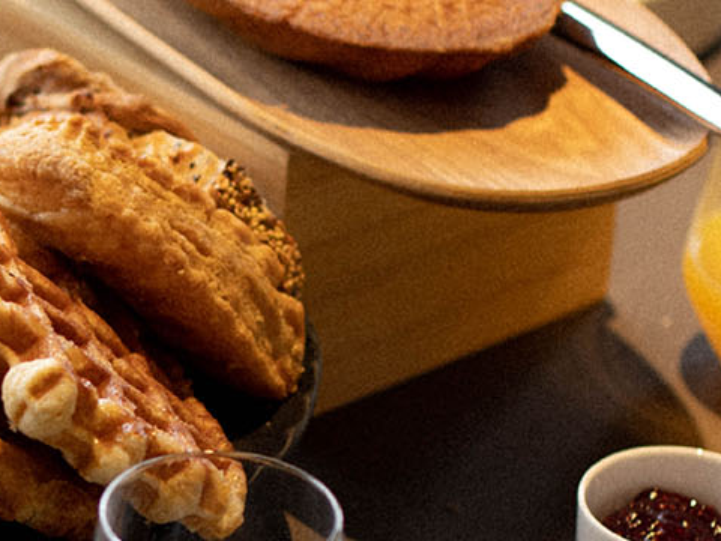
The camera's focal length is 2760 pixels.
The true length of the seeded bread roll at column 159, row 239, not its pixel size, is 111 millimetres.
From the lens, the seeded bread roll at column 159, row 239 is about 820 millimetres away.
